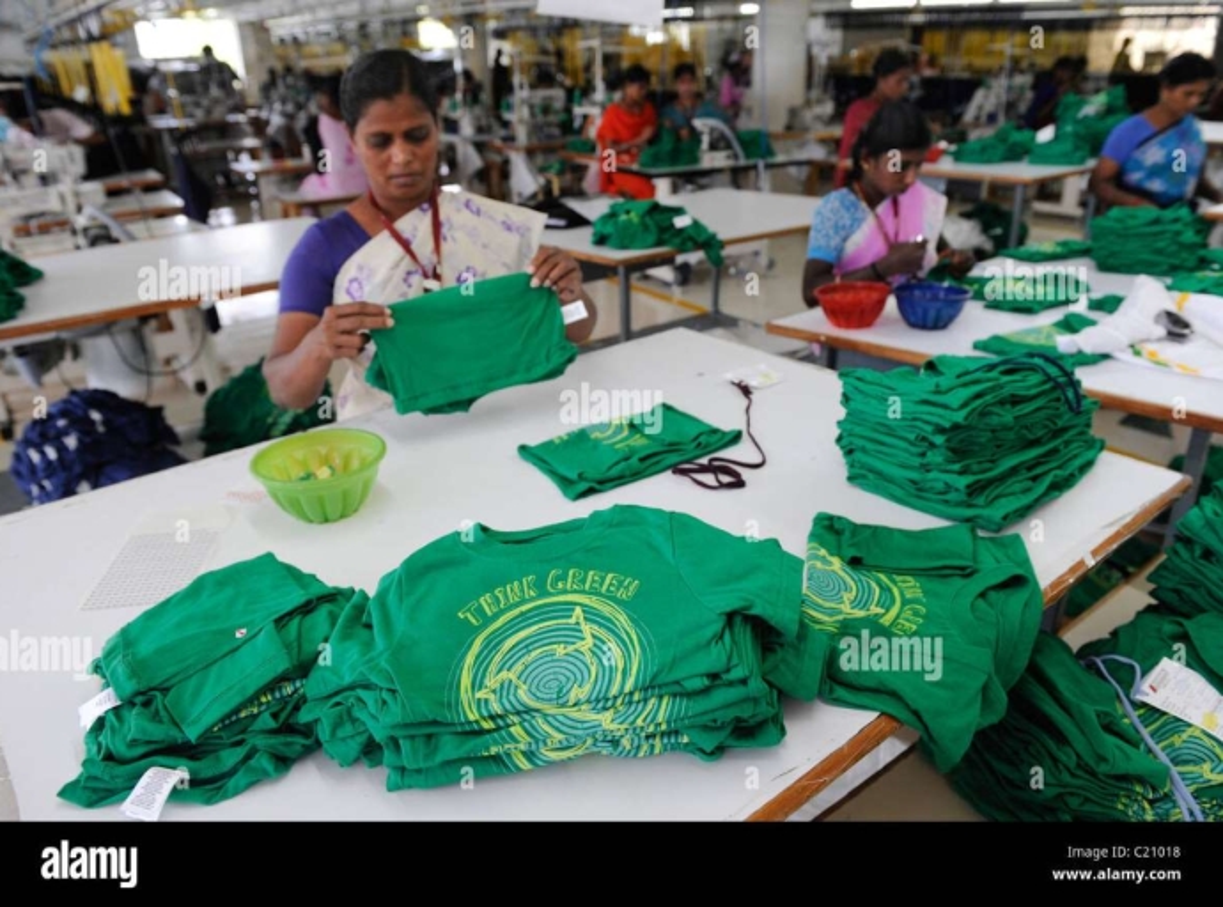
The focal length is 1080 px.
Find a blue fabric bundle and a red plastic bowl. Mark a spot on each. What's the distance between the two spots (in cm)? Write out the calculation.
Blue fabric bundle: pixel (91, 445), depth ≈ 228.9 cm
Red plastic bowl: pixel (853, 302), depth ≈ 224.2 cm
Difference in the image plane ≈ 162.7 cm
Depth difference = 228.9 − 224.2 = 4.7 cm
Total distance = √(difference in the image plane² + depth difference²) = √(162.7² + 4.7²) = 162.8 cm
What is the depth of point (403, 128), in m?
1.859
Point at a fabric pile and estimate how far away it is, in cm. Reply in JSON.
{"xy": [559, 651], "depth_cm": 110.4}
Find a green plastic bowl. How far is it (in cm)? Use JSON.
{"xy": [314, 457], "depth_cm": 159.6}
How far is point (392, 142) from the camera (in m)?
1.863
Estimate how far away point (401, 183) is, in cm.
189.5
